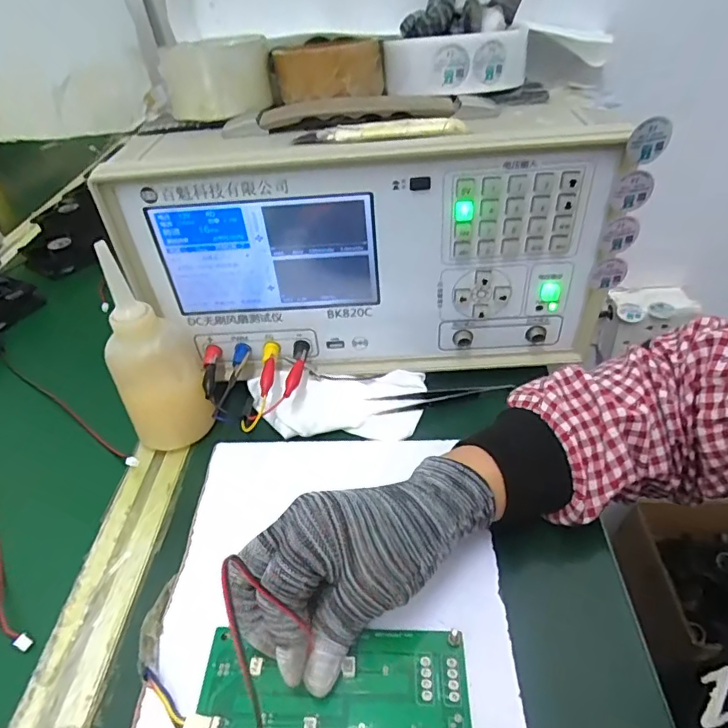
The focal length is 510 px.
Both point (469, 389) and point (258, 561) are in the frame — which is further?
point (469, 389)

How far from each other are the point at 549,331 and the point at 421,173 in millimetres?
170

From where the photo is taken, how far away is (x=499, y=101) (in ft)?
1.207

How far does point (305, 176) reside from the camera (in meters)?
0.332

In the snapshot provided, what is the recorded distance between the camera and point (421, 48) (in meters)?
0.363

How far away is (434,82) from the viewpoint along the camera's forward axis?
371mm

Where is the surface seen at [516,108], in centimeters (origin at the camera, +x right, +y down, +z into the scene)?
(11.0, -18.3, 36.5)

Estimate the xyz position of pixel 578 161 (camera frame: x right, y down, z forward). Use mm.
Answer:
(137, -129, 324)

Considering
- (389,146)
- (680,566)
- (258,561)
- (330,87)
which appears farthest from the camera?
(680,566)

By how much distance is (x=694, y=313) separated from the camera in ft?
1.835

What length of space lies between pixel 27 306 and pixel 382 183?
463 mm

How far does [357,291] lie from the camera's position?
15.56 inches

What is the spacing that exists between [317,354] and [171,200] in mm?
162

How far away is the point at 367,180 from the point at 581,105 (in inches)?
6.61

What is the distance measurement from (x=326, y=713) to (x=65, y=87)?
56.0 centimetres

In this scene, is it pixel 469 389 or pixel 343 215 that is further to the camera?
pixel 469 389

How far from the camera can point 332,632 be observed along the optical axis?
25.4cm

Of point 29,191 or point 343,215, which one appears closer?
point 343,215

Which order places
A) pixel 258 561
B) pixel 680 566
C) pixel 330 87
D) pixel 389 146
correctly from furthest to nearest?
1. pixel 680 566
2. pixel 330 87
3. pixel 389 146
4. pixel 258 561

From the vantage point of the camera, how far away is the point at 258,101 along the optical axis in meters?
0.387

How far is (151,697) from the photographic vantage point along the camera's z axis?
26.0 cm

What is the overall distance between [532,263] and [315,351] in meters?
0.186

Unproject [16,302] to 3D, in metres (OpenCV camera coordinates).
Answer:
(-0.392, -0.070, 0.575)
